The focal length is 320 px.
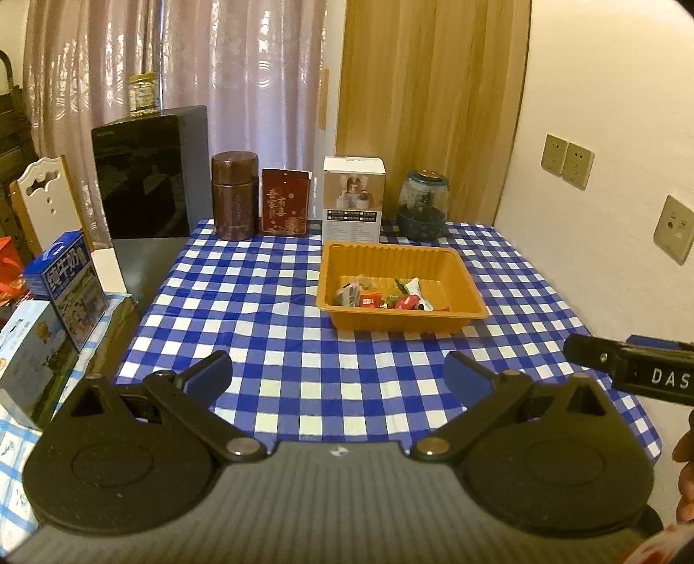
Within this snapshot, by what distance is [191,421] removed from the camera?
66 mm

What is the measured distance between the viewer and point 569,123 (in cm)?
55.5

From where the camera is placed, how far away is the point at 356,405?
0.406m

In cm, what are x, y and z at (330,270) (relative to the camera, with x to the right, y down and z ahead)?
(-1.5, -0.8, 59.9)

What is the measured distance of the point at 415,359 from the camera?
48.2 cm

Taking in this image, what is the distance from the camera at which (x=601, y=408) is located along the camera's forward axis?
6.1 centimetres

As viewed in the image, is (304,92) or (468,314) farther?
(304,92)

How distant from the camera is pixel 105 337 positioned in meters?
0.796

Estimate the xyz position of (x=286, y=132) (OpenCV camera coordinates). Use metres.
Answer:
(-0.264, -0.710, 1.502)

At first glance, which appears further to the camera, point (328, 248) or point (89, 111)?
point (89, 111)

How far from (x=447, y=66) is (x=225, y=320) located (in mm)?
776

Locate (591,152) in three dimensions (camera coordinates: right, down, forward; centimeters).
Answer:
(54.4, -26.1, 50.1)

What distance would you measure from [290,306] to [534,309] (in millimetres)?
503

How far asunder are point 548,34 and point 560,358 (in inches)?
31.22

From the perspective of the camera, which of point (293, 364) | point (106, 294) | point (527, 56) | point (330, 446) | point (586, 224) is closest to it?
point (330, 446)

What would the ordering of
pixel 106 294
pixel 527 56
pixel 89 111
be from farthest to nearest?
pixel 89 111
pixel 106 294
pixel 527 56

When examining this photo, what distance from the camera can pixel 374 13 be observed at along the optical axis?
0.576m

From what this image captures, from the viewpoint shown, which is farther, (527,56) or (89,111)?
(89,111)

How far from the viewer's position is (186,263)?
64.4 centimetres

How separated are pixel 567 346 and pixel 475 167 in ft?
2.581

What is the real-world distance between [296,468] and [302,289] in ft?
1.844

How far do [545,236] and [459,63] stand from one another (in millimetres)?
493

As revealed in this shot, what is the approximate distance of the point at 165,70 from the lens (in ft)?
4.012
